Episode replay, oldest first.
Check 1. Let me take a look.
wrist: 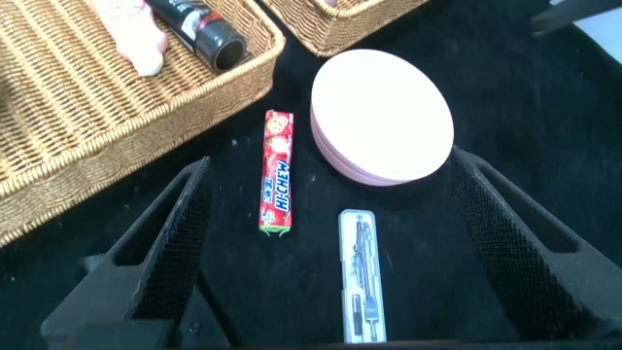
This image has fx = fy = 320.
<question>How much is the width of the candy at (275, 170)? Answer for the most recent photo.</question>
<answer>Around 2.5 centimetres</answer>
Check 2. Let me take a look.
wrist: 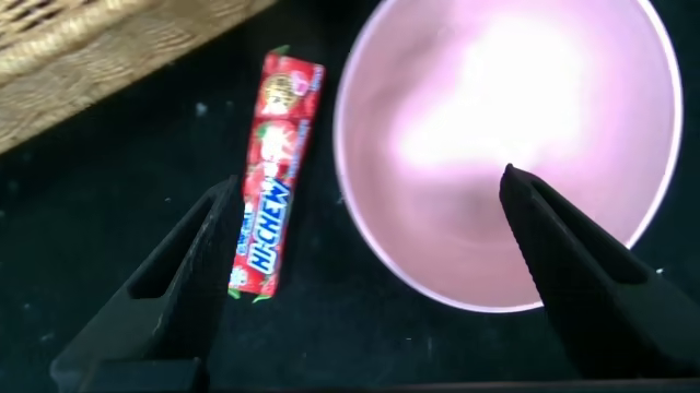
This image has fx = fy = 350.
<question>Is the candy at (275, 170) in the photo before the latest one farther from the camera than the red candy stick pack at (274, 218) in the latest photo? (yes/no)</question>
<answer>Yes</answer>
